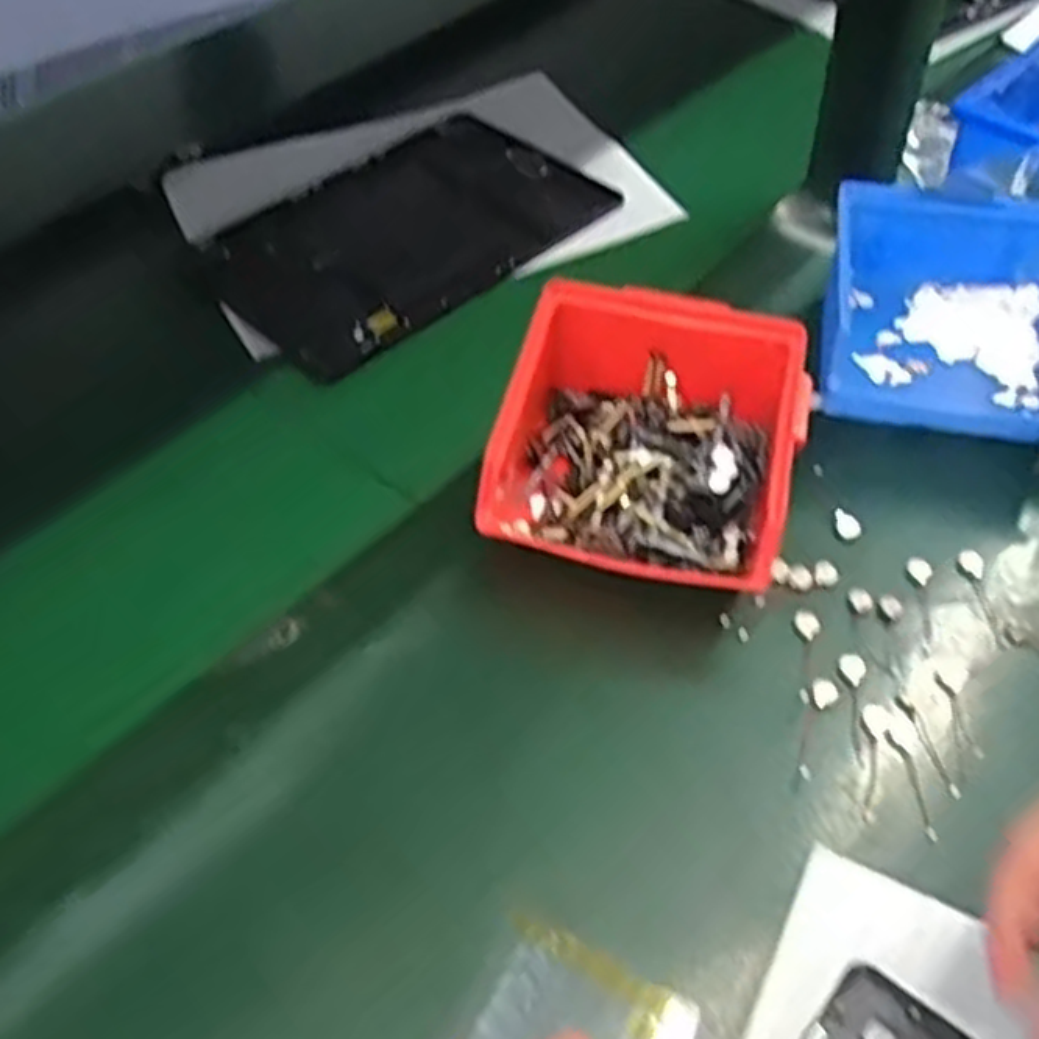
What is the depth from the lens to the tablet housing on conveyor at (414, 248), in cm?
63.4
